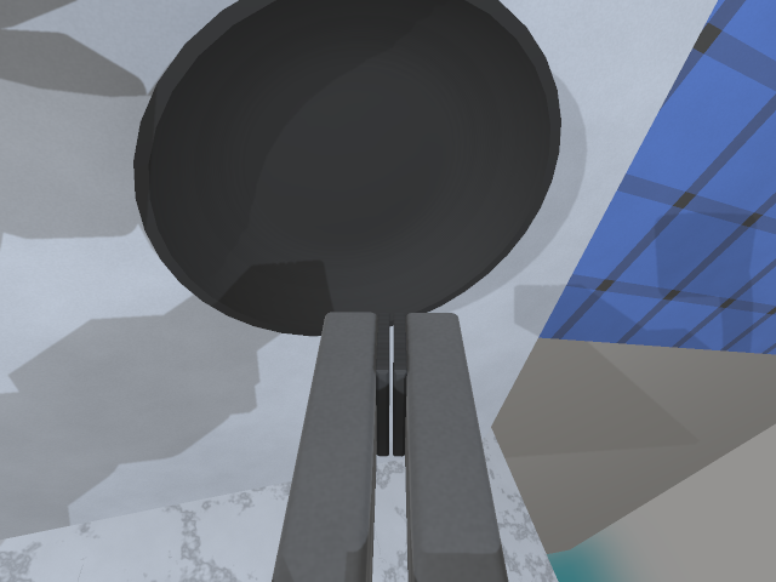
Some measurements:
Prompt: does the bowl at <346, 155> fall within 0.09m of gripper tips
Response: yes

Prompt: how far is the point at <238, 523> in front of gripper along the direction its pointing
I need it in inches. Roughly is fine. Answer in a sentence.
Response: Looking down the gripper's axis, the fingertips are behind the point at <238, 523> by 7in.

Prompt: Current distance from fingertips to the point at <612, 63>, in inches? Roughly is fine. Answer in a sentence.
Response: The distance separating the point at <612, 63> from the fingertips is 4in.

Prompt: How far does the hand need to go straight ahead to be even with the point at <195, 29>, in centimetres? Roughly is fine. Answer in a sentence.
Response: In the pointing direction, the distance still to close between the jaws and the point at <195, 29> is 5cm.

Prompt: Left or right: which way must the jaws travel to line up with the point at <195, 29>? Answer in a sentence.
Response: To line up with the point at <195, 29>, the gripper must shift left.

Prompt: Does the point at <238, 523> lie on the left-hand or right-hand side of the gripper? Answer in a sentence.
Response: The point at <238, 523> lies to the gripper's left.

